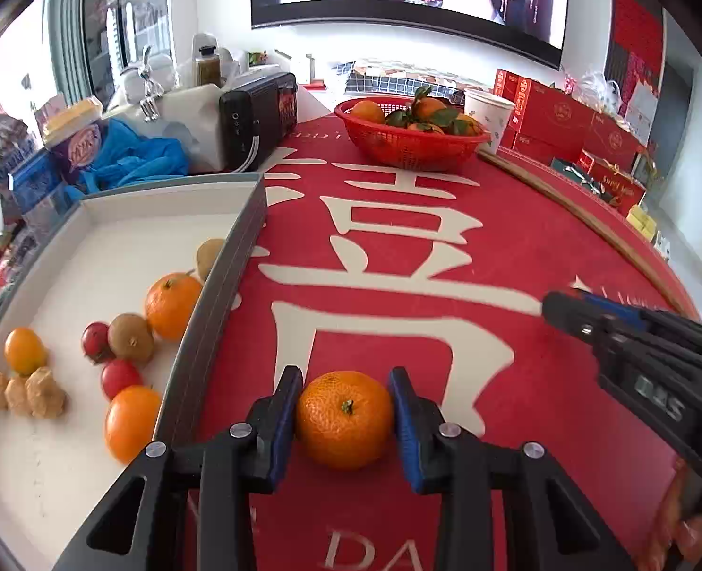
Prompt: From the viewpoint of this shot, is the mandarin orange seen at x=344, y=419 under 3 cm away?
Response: no

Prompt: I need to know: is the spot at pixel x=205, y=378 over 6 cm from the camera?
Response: yes

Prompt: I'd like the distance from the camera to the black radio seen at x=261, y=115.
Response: About 23.9 cm from the camera.

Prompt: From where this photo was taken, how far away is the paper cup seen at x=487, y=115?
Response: I'd say 29.4 cm.

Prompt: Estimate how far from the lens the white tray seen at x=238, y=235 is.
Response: That's 15.3 cm.

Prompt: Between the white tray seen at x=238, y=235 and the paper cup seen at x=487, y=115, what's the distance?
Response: 33.5 cm or so.

